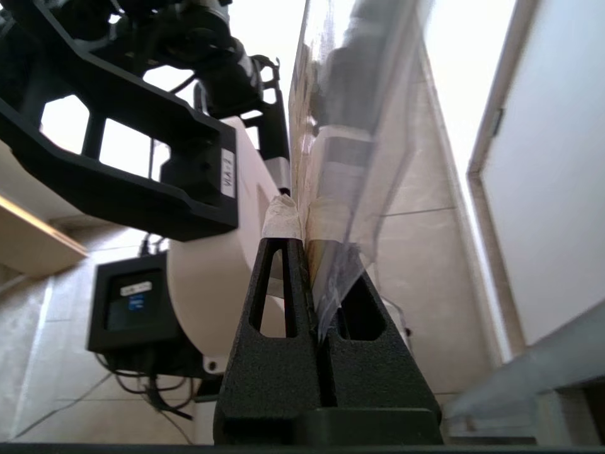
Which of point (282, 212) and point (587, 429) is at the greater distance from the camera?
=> Point (587, 429)
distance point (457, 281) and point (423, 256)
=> 12.9 centimeters
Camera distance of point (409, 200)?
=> 151.9 centimeters
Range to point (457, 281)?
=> 135.6 centimeters
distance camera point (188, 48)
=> 49.3 centimeters
